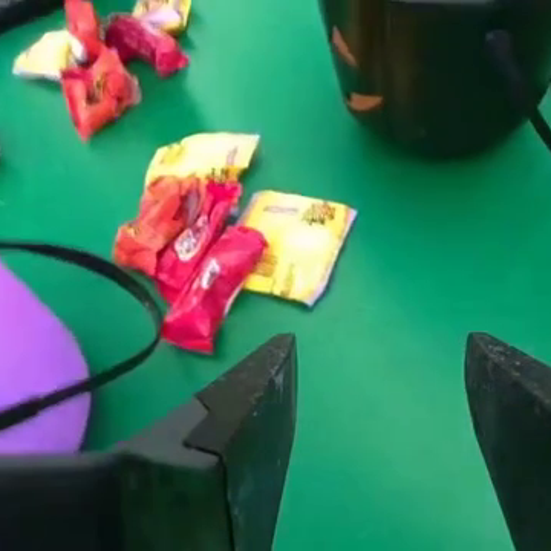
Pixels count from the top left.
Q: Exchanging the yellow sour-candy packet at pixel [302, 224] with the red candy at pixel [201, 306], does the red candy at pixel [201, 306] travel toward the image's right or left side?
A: right
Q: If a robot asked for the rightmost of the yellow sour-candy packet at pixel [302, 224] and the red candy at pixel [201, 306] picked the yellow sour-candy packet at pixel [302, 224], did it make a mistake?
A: no
